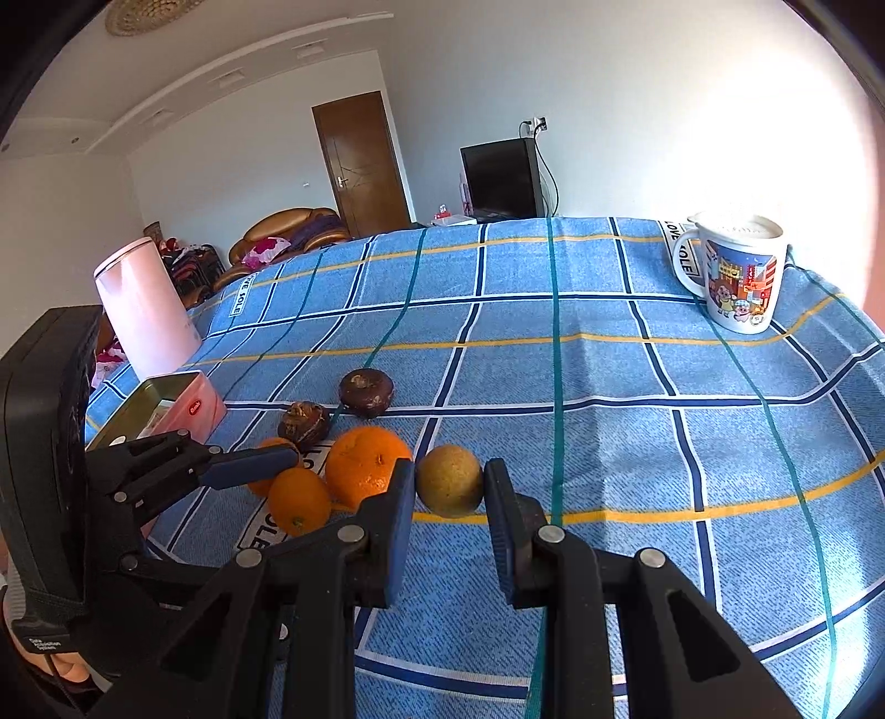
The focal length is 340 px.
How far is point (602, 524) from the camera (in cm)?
13.2
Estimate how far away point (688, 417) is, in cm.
16.9
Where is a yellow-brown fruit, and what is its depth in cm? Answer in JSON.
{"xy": [449, 480], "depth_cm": 11.0}
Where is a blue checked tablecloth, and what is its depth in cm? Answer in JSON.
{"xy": [609, 443], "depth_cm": 16.8}
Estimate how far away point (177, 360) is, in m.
0.41
